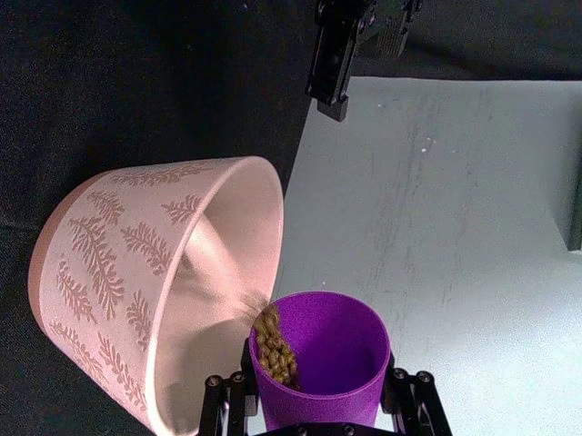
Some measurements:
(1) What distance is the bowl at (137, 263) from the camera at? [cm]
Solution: around 12.4cm
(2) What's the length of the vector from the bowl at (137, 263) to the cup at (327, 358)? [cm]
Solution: around 9.6cm
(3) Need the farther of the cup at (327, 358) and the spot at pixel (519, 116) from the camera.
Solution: the spot at pixel (519, 116)
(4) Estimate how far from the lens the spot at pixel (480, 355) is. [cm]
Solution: around 66.7cm
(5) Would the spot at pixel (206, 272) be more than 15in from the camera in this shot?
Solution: no
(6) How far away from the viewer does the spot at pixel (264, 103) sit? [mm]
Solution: around 358mm
